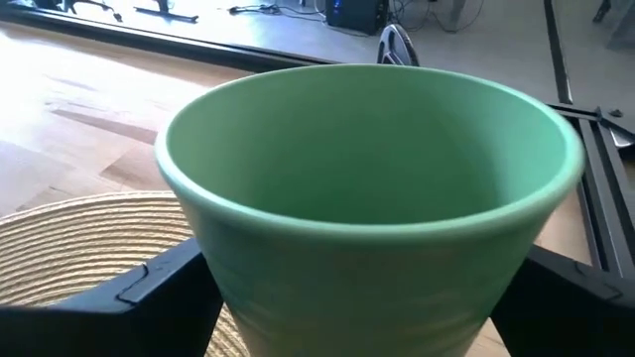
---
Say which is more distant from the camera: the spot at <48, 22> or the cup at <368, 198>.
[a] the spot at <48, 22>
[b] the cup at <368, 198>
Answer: [a]
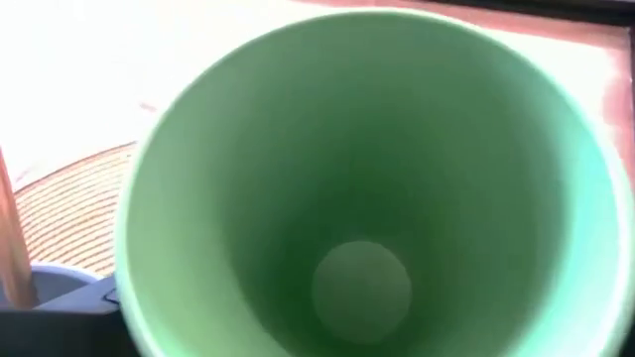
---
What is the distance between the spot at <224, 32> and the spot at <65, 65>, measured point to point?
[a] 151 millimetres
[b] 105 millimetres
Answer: [a]
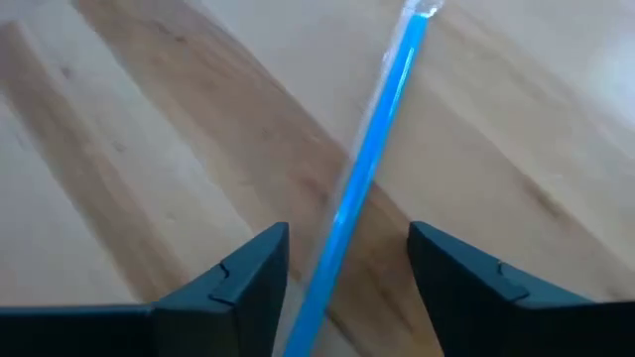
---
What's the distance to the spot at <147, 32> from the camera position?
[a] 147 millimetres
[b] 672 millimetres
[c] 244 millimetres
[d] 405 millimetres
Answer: [a]
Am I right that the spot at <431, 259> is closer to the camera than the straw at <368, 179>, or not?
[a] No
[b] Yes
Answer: [b]
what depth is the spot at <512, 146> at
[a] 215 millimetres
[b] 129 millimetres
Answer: [b]
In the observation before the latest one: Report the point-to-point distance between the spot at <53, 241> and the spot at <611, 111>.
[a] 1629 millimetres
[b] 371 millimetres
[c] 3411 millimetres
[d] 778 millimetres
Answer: [b]
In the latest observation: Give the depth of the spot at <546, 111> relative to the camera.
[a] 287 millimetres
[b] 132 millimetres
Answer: [b]
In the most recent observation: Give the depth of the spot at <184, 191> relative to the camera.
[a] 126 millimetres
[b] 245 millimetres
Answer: [a]
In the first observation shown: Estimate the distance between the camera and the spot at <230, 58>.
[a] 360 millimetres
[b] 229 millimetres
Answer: [a]
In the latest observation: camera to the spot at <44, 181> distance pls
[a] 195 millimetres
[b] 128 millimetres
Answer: [b]
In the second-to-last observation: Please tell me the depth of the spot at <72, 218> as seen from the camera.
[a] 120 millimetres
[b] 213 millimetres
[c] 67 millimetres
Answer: [b]
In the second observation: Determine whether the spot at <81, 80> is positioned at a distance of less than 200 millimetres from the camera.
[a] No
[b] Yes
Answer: [a]
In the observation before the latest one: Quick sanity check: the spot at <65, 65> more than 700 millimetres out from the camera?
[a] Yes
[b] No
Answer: [b]
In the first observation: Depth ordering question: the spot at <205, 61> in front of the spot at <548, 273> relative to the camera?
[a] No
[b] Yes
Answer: [a]
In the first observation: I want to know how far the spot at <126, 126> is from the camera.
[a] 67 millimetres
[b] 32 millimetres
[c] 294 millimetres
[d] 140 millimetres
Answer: [c]
